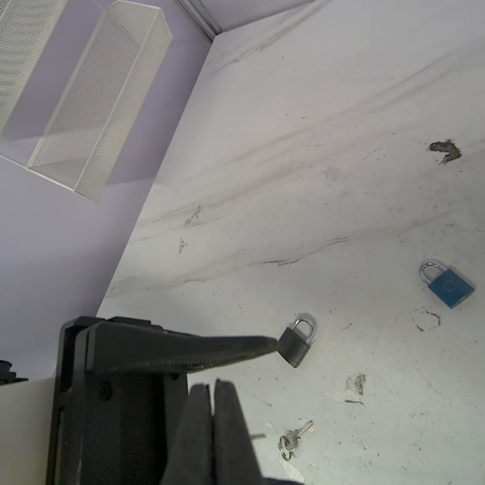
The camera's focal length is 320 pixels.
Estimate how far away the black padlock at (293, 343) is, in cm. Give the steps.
True span ≈ 5.2 cm
Edges: (284, 359), (310, 318)
Span in the image = sqrt((310 - 284)^2 + (359 - 318)^2) = 49 px
Distance from the camera = focal length * true span / span in the image = 320 * 5.2 / 49 = 34.0 cm
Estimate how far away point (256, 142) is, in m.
0.53
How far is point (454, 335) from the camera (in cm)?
27.8
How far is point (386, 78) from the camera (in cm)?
41.2
